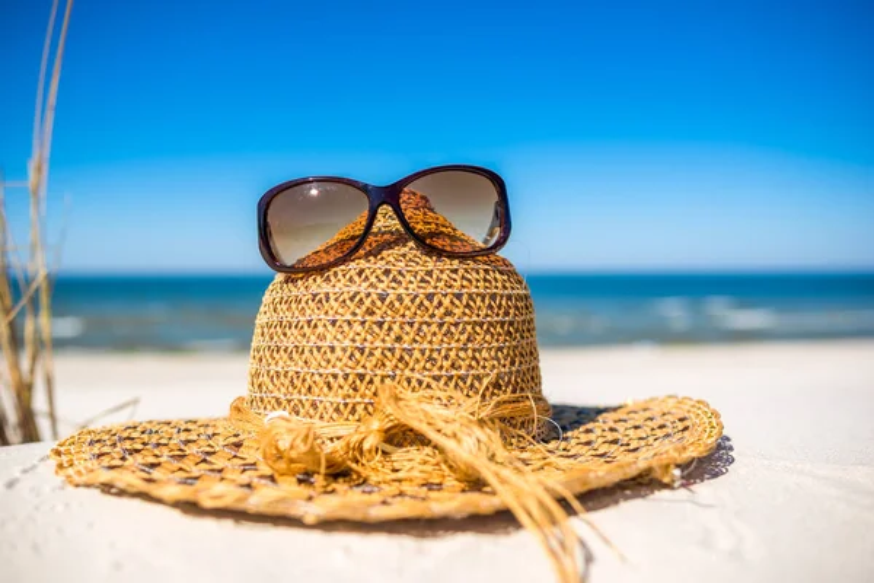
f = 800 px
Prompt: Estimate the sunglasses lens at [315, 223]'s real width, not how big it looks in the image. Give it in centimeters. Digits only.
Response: 6.3

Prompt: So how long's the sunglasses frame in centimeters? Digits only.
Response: 14.7

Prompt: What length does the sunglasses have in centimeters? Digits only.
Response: 15.5

